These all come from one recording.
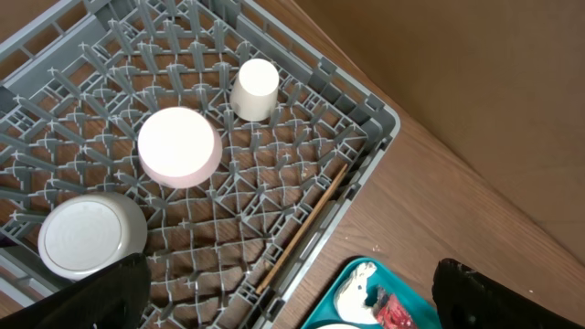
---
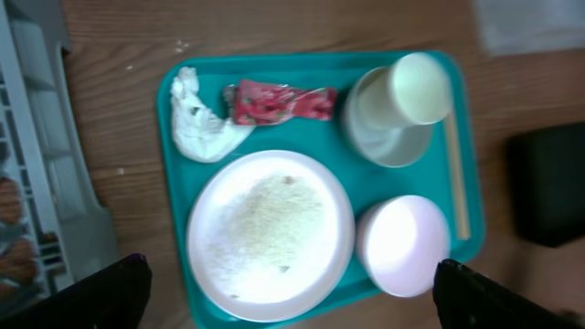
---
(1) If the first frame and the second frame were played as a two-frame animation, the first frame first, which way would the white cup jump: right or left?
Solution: right
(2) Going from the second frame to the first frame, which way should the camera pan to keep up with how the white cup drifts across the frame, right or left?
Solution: left
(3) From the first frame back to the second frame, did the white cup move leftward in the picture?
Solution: no
